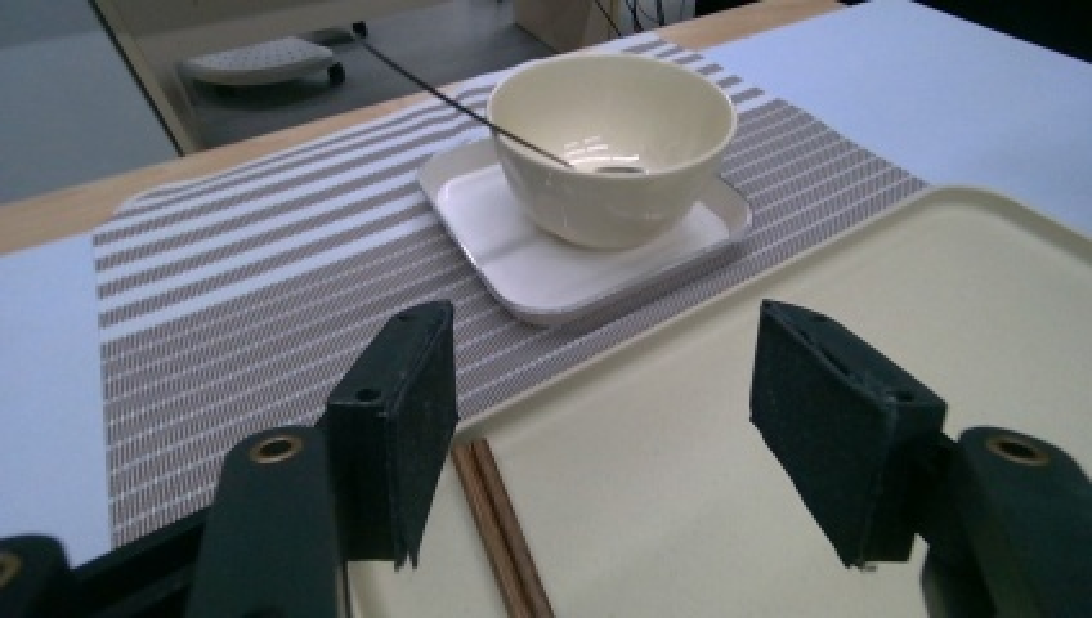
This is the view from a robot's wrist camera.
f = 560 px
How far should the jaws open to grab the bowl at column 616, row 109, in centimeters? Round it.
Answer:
10 cm
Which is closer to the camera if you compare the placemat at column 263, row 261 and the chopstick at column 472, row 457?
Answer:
the chopstick
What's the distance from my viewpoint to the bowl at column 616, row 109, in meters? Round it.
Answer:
0.32 m
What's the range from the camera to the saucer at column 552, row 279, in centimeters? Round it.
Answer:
28 cm
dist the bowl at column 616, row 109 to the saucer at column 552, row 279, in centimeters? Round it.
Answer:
11 cm
